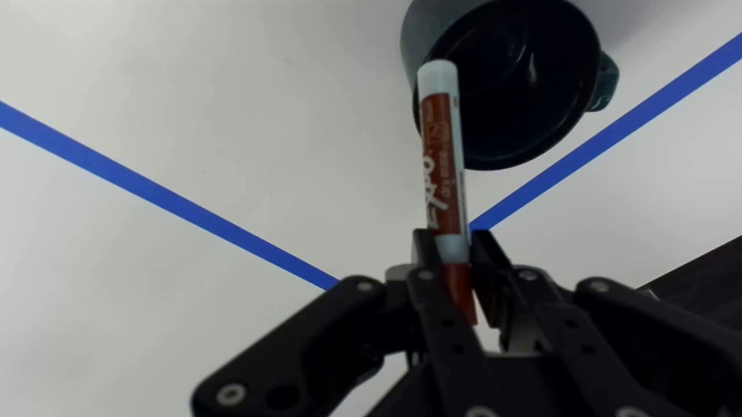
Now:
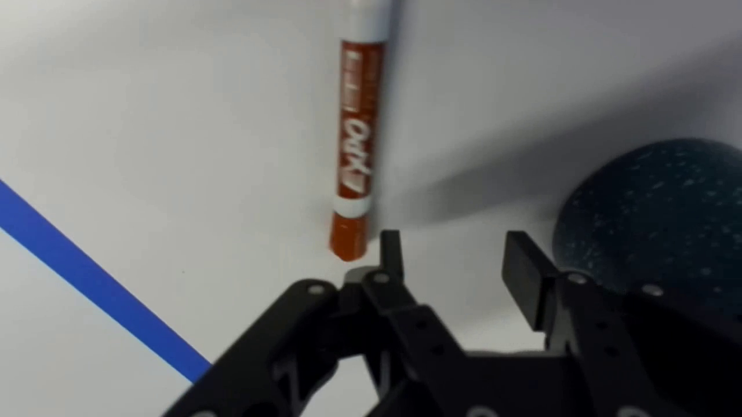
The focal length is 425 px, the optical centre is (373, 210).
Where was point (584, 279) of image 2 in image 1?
on the gripper
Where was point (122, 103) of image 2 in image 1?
[117, 72]
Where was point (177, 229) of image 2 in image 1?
[182, 141]
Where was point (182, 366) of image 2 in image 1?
[231, 237]
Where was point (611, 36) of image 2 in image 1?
out of view
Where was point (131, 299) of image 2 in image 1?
[180, 197]
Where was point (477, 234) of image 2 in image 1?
[357, 80]
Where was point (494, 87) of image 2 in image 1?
out of view
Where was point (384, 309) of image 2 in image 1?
on the gripper
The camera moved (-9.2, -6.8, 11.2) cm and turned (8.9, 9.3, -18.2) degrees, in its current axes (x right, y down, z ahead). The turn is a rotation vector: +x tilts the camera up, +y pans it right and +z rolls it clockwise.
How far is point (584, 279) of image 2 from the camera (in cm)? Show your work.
In image 1: it moves with the camera, so can't triangulate
Depth ≈ 12.6 cm
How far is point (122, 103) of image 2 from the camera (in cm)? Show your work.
In image 1: (117, 72)
Lens distortion: small
With the camera's turn undone = (117, 72) rotated by (-8.9, -9.3, 18.2) degrees = (83, 44)
Parallax in y = 44 − 103 = -59 px
Pixels from centre = 44 − 210 = -166 px
Depth = (focal length × move down − pixels from centre × move ahead) / parallax = (425 × (-6.8) − (-166) × 11.2) / (-59) = (-2890 − (-1859.2)) / (-59) = -1030.8 / (-59) = 17.5 cm
